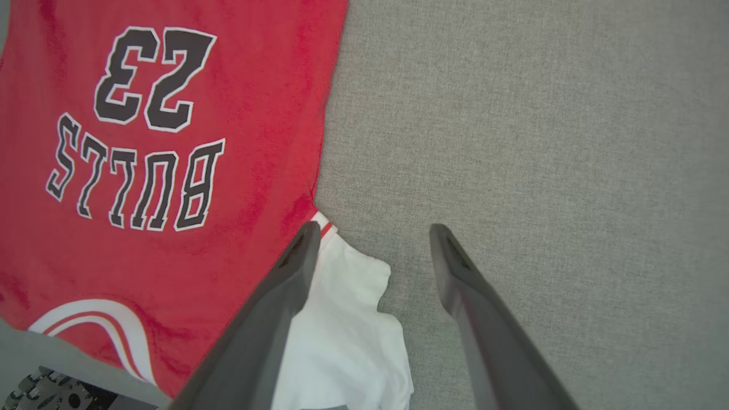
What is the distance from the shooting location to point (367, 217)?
0.20 m

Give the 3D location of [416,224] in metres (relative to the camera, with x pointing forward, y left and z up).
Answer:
(0.194, -0.037, -0.014)

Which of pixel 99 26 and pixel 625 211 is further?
pixel 99 26

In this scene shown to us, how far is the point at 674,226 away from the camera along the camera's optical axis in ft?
0.62

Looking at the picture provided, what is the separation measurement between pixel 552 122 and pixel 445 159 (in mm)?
82

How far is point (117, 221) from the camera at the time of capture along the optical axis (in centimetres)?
20.7

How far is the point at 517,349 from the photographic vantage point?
61 millimetres

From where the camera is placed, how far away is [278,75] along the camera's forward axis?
0.20 metres

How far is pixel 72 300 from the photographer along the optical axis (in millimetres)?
212

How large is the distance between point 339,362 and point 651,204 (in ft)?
0.80

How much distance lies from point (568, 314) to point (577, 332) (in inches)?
0.56

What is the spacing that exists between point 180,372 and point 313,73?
0.23 m

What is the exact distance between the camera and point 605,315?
185mm

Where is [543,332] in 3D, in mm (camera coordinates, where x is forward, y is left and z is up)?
(186, -123, -88)

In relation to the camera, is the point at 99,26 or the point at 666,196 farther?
the point at 99,26

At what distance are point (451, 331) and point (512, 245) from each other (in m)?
0.07

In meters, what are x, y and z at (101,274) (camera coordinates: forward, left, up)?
(0.209, 0.203, -0.055)

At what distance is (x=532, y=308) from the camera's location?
7.41 inches

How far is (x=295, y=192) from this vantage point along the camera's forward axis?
0.645ft

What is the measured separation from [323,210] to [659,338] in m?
0.25
